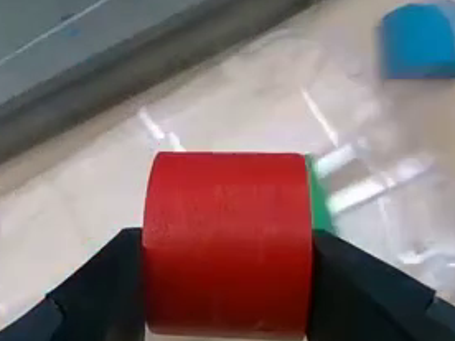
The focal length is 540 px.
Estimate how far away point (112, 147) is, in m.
0.261
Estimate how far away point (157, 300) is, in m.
0.096
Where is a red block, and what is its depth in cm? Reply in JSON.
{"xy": [228, 242], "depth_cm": 9.3}
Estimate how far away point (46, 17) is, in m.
1.230
